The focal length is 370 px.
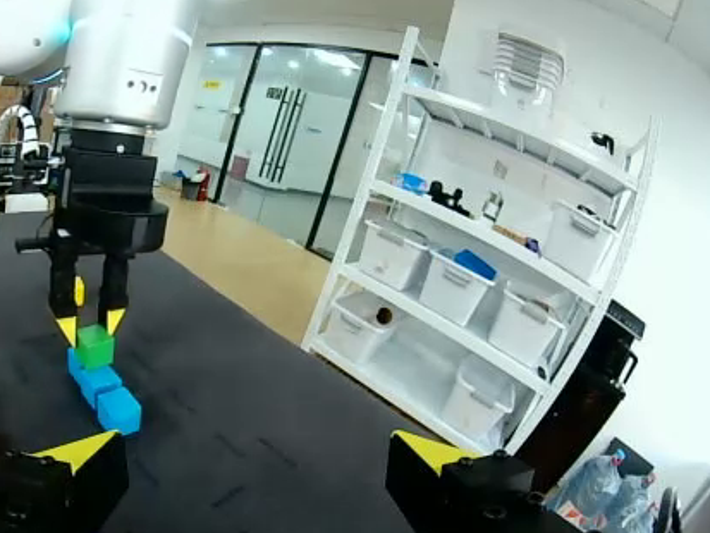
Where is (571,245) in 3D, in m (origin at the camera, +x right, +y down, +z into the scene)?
(0.834, -0.104, 1.208)

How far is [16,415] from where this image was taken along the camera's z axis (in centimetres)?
18.7

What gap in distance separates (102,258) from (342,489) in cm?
52.7

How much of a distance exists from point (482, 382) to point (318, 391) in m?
1.359

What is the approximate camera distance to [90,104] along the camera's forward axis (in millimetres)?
178

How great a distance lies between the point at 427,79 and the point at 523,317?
6.966 ft

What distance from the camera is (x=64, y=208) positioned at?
0.200 metres

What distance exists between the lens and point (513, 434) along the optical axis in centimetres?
147.1

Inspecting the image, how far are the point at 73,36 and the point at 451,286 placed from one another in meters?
1.430

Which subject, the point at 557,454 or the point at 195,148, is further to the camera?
the point at 195,148

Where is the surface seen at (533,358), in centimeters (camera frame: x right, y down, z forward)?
(75.3, 34.2, 133.6)

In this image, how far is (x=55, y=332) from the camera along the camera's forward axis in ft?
0.998

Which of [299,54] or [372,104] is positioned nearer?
[372,104]

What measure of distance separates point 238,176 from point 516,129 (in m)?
3.425

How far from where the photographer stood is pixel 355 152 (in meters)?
3.437

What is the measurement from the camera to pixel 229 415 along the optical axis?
1.066 ft

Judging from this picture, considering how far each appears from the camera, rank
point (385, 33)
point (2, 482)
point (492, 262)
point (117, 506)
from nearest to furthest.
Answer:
point (2, 482)
point (117, 506)
point (492, 262)
point (385, 33)

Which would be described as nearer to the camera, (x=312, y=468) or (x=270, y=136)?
(x=312, y=468)

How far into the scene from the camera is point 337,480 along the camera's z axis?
30.1cm

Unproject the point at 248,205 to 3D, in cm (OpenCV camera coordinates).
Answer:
(-120.5, -72.4, 404.6)

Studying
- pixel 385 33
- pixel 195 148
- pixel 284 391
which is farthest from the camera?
pixel 195 148

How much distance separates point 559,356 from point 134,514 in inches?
69.42

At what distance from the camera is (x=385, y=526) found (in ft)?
0.875
